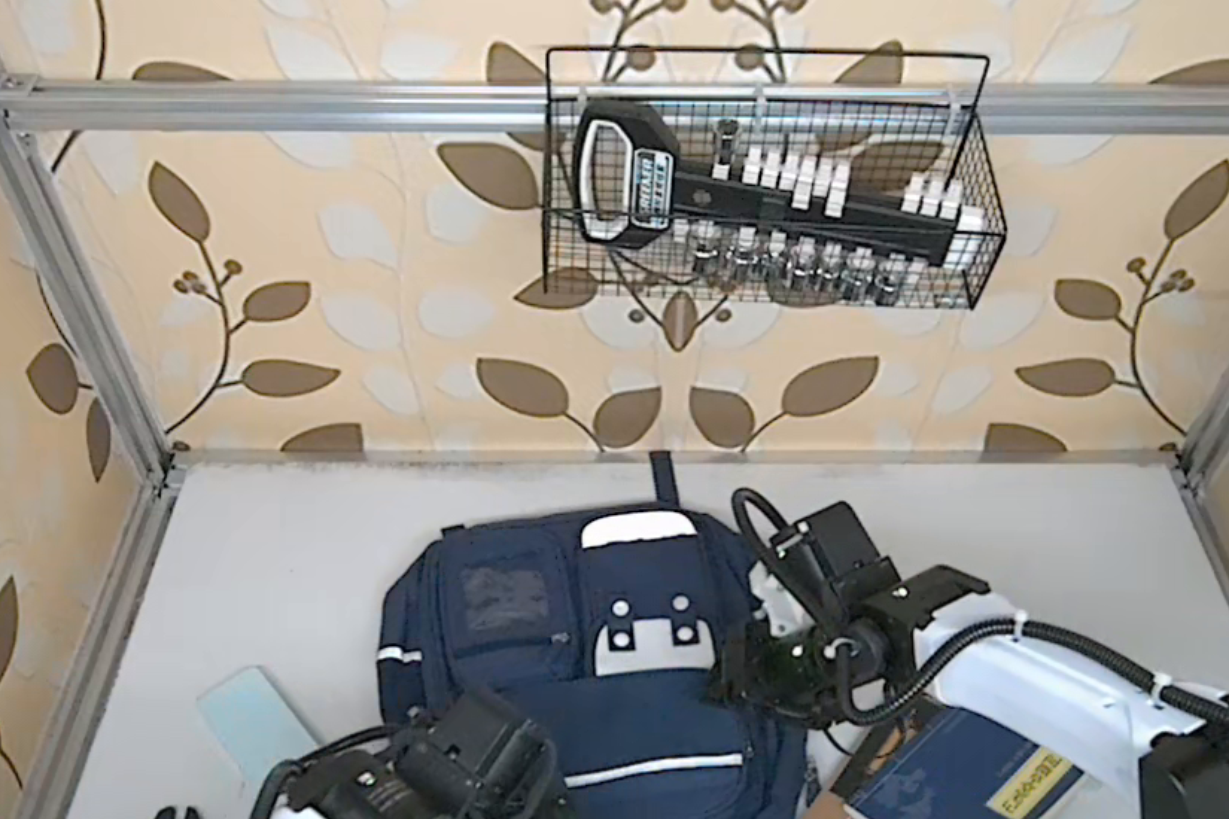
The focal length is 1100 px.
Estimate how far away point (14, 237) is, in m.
1.01
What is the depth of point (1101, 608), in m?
1.11
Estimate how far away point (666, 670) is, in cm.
101.9
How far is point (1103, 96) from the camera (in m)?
0.93
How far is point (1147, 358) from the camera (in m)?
1.16
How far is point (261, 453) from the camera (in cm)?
125.8
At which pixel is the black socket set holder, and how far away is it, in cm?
(779, 224), 87.6 cm
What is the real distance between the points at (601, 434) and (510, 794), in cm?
65.6
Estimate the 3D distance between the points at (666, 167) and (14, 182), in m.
0.59
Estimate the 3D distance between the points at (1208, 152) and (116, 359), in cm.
108.4
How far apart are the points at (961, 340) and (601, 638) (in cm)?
49.8
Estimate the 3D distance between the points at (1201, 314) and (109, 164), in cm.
107.2
